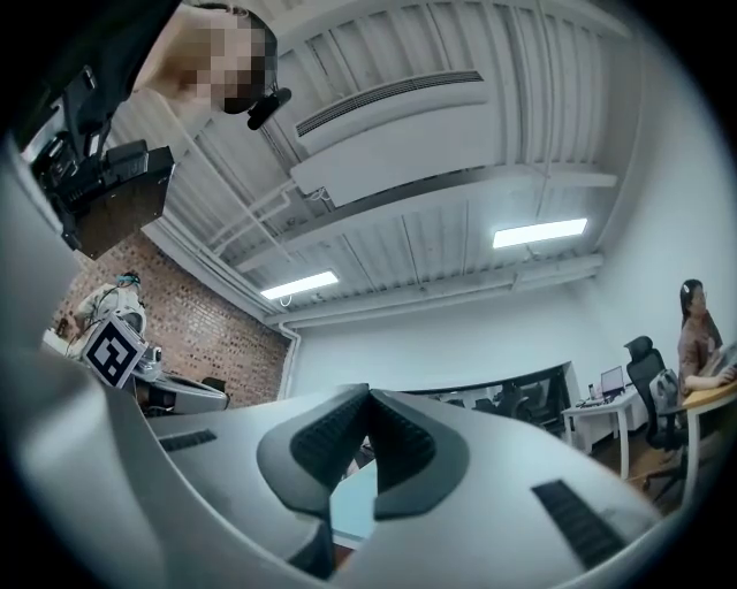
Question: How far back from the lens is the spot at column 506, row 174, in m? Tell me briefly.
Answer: Roughly 1.10 m from the viewpoint.

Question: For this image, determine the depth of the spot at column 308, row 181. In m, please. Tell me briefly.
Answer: Roughly 1.20 m.

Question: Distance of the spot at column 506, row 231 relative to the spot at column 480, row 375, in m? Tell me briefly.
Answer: Close to 1.79 m.

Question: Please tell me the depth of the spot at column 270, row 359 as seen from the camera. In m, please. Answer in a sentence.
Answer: The spot at column 270, row 359 sits about 2.80 m away.

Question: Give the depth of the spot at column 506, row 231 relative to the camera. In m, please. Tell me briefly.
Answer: Looks like 1.20 m.

